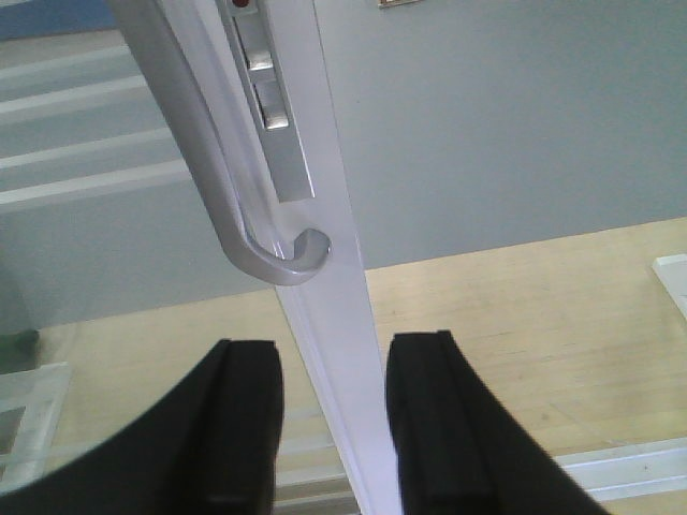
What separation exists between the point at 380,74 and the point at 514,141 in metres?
0.655

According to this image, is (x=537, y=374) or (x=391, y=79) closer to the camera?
(x=537, y=374)

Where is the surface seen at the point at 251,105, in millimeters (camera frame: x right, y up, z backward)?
(-48, 78, -328)

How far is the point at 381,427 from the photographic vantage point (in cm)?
65.6

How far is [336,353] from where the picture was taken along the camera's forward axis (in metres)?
0.523

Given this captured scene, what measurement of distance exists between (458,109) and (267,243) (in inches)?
61.60

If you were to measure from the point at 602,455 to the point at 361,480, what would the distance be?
1.624 feet

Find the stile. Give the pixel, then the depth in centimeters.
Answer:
(332,333), 49.9 centimeters

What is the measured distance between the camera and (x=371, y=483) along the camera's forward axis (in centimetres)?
77.4

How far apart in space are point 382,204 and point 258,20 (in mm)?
1287

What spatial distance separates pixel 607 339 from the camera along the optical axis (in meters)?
1.131

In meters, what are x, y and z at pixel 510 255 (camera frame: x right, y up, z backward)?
(0.450, -0.060, -1.341)

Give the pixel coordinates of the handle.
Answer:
(257, 252)

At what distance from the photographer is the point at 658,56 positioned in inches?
71.59

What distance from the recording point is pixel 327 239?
414 mm

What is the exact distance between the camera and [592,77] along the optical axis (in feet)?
5.936

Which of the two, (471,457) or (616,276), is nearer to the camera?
(471,457)

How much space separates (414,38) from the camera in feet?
7.310

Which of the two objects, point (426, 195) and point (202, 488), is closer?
point (202, 488)
